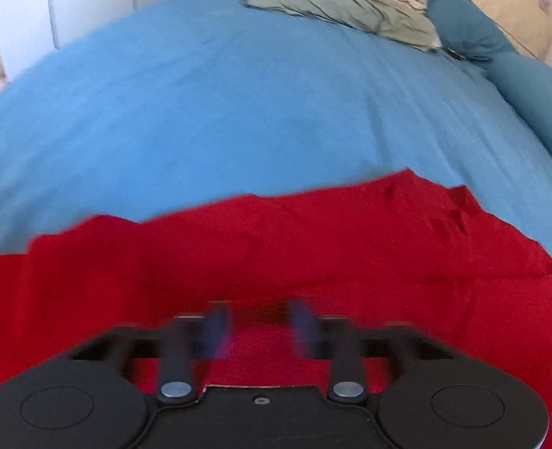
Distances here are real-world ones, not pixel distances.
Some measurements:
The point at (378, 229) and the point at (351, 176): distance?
6.2 centimetres.
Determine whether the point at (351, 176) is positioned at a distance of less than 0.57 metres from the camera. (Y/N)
Y.
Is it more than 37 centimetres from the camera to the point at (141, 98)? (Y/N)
N.
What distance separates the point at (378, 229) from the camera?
21.0 centimetres.
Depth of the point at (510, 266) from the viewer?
21.3 centimetres.
